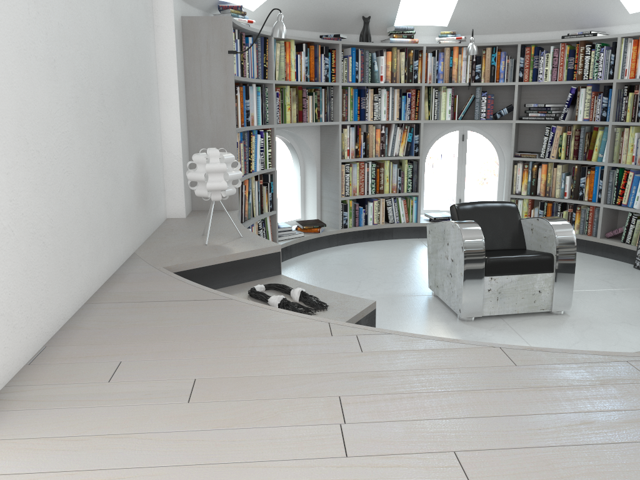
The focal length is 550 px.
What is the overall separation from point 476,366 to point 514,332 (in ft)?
6.96

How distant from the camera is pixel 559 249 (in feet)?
12.4

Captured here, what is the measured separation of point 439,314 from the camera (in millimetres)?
3910

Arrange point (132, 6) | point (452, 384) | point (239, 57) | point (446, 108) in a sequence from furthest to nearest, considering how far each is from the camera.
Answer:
point (446, 108), point (239, 57), point (132, 6), point (452, 384)

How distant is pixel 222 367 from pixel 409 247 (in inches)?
167

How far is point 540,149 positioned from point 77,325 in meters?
5.19

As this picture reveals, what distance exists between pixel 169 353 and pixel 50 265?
0.53 m

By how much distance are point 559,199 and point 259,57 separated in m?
3.26

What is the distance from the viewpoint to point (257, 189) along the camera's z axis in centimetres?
479

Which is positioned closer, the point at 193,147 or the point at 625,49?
the point at 193,147

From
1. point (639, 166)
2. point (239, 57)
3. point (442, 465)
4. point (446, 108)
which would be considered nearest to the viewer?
point (442, 465)

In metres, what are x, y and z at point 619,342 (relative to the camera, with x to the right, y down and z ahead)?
(1.86, 0.74, 3.44)

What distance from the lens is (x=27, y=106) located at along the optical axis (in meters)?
1.73

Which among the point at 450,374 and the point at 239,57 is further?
the point at 239,57

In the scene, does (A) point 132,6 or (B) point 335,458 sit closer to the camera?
(B) point 335,458

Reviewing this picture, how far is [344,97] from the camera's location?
220 inches

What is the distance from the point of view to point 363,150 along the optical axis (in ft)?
19.0

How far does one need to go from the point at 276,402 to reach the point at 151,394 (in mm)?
346

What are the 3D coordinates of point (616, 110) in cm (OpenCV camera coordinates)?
(274, -104, 511)

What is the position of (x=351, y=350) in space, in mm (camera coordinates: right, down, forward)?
(101, 404, 1765)

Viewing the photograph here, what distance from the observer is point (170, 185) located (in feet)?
12.4

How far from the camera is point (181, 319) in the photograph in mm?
2023

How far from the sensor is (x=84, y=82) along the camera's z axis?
2.25 m
